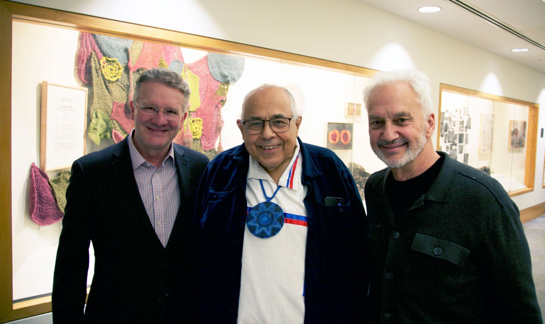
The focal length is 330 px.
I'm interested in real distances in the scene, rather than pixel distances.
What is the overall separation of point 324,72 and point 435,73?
2384 millimetres

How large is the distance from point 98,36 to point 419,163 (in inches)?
87.4

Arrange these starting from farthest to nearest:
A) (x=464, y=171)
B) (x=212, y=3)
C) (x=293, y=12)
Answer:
(x=293, y=12) > (x=212, y=3) > (x=464, y=171)

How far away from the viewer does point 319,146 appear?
1.68 m

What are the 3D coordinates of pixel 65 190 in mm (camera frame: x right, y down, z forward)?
(-1446, 202, 2271)

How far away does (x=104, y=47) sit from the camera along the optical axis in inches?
90.3

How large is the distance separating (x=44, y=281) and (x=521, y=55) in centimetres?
829

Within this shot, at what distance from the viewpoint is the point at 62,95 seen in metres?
2.21

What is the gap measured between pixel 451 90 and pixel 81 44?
5.32 m

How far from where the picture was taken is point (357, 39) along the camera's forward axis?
392cm

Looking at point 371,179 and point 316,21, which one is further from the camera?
point 316,21

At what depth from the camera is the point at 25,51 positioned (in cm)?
204

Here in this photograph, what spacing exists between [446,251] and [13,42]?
102 inches

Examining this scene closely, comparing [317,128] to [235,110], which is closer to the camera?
[235,110]

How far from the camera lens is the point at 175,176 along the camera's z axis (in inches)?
68.1

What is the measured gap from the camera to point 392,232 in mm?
1380

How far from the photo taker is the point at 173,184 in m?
1.70

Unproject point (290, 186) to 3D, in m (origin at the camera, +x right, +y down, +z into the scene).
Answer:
(0.09, 0.12, 1.55)

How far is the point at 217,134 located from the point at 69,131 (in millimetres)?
1136

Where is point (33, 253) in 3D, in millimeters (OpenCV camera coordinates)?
(-1613, 619, 2199)

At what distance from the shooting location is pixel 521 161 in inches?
307

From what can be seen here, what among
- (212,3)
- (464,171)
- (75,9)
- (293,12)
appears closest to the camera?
(464,171)

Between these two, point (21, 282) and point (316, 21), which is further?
point (316, 21)
